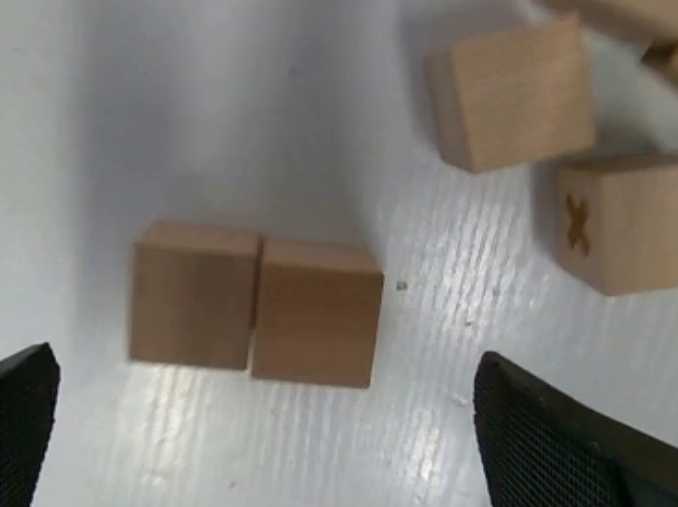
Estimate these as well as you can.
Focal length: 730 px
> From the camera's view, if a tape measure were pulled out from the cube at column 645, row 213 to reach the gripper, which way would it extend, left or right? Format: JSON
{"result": "left"}
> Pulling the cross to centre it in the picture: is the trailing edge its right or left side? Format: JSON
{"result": "right"}
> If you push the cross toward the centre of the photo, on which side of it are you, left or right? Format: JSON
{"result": "right"}
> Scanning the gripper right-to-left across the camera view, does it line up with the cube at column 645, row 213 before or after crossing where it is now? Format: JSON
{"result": "before"}
